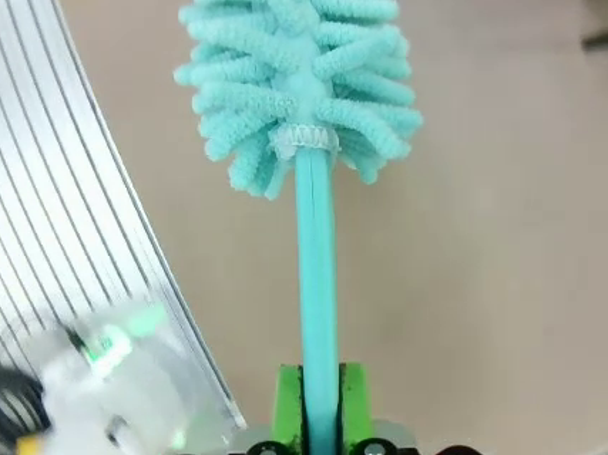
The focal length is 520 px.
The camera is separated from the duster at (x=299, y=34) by 5.0 inches.
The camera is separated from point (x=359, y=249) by 16.5 inches.
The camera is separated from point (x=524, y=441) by 18.0 inches.
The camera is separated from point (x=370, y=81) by 5.1 inches.
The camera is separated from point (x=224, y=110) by 5.1 inches.
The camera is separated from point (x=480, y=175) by 15.5 inches.
